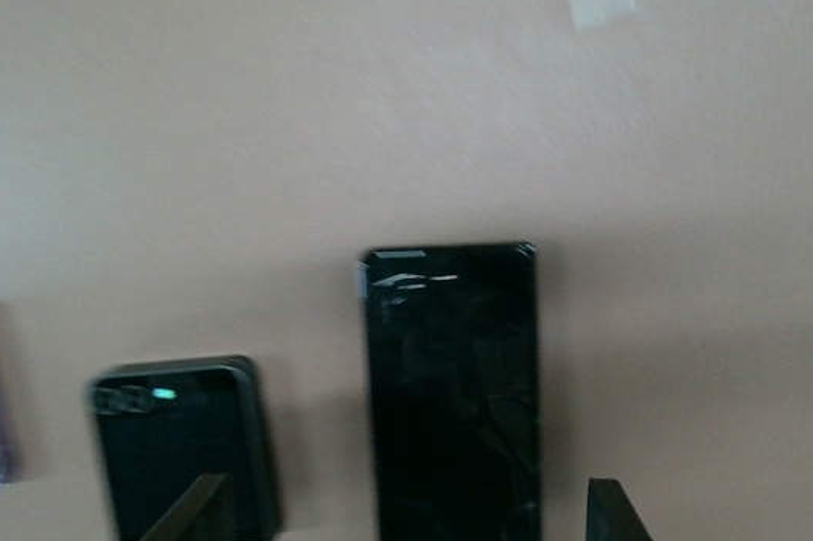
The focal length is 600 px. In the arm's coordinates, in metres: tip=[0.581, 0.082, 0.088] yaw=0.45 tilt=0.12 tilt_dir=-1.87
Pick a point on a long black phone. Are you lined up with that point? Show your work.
Long black phone: pixel (453, 420)
Spot straight below the gripper: (438, 389)
Gap right in the picture ≈ 0.005 m
Gap up in the picture ≈ -0.012 m
Picture right, in the arm's axes = (cos(yaw), sin(yaw)) = (cos(0.45), sin(0.45)) = (0.900, 0.435)
Picture up, in the arm's axes = (-sin(yaw), cos(yaw)) = (-0.435, 0.900)
Move = gap right · picture right + gap up · picture up = 0.005 · (0.900, 0.435) + (-0.012) · (-0.435, 0.900) = (0.010, -0.009) m
New position = tip + move = (0.581, 0.082) + (0.010, -0.009) = (0.591, 0.073) m
Length of the move = √(0.010² + (-0.009)²) = 0.013 m
Lined up (within 0.02 m)? 0.013 < 0.02, so yes
